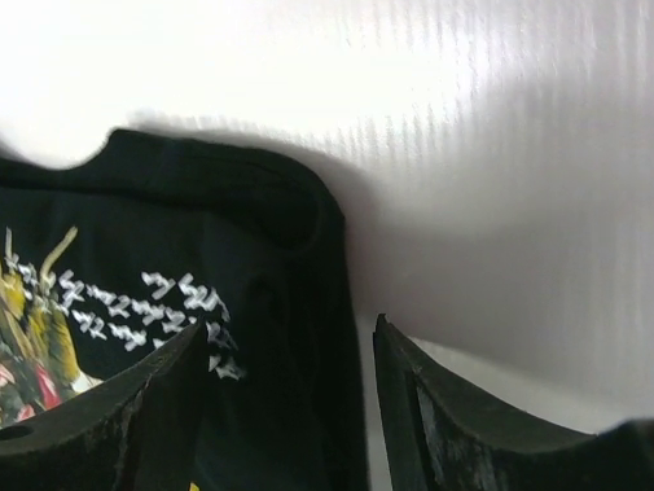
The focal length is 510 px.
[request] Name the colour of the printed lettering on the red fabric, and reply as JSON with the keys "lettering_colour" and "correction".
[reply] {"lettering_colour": "white", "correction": "The fabric is black, not red."}
[request] Can you tell how far the black t-shirt at (153, 237) is from the camera? [millimeters] A rough figure will do.
[reply] 154 mm
[request] depth check: point (314, 478) beyond point (450, 465)?
[reply] yes
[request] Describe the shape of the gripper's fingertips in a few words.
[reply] tapered, narrowing to a point
[request] Point (324, 315) or point (38, 443): which one is nearer the camera?
[reply] point (38, 443)
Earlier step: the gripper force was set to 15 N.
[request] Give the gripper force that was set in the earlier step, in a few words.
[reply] 15 N
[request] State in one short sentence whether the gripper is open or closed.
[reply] The gripper is open.
